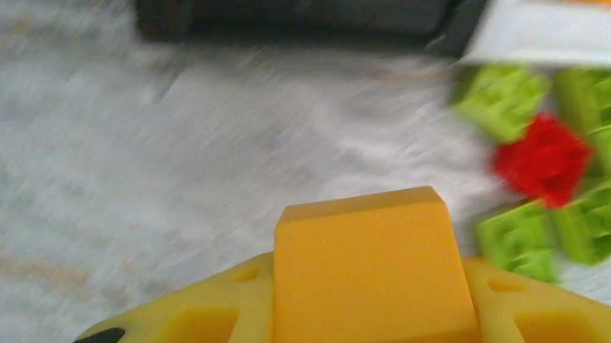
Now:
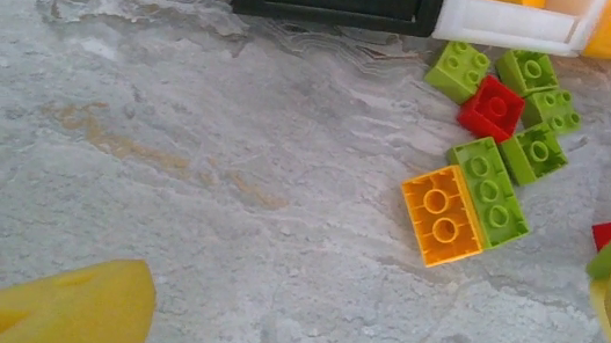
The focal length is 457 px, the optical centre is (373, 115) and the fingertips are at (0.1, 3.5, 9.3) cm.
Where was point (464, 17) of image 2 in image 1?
[515, 30]
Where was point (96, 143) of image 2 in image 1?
out of view
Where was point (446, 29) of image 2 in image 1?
[487, 50]
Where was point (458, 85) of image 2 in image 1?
[498, 126]
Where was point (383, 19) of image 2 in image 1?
[387, 40]
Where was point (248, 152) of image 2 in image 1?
[182, 248]
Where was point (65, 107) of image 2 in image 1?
out of view
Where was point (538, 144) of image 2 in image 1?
[602, 211]
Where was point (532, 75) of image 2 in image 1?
[606, 105]
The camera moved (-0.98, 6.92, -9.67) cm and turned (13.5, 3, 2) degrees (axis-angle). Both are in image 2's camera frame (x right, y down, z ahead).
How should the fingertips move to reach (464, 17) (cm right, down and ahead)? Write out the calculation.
Same point in image 1: (515, 30)
Lens distortion: small
Without the rotation = (515, 30) rotated by (-13.5, -3, -2) degrees = (486, 135)
Parallax in y = 135 - 17 = 118 px
Pixels from centre = 135 - 115 = 20 px
Depth = (focal length · move down - pixels from centre · move ahead) / parallax = (457 · 6.92 - 20 · (-9.67)) / 118 = (3162.44 - (-193.4)) / 118 = 3355.84 / 118 = 28.4 cm
Right of the camera = (x - centre x) · depth / focal length = (464 - 373) · 28.4 / 457 = 5.7 cm
Down from the camera = (y - centre y) · depth / focal length = (17 - 115) · 28.4 / 457 = -6.1 cm
From the fingertips = (right, down, depth) - fingertips = (5.7, -6.1, 28.4) - (0.1, 3.5, 9.3) = (5.6, -9.6, 19.1) cm
Between the fingers? no
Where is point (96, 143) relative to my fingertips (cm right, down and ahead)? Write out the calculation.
Same point in image 1: out of view, so can't triangulate
Depth ≈ 21.8 cm
Right of the camera ≈ -13.4 cm
Down from the camera ≈ 1.3 cm
From the fingertips = (right, down, depth) - fingertips = (-13.4, 1.3, 21.8) - (0.1, 3.5, 9.3) = (-13.5, -2.2, 12.5) cm
Between the fingers? no
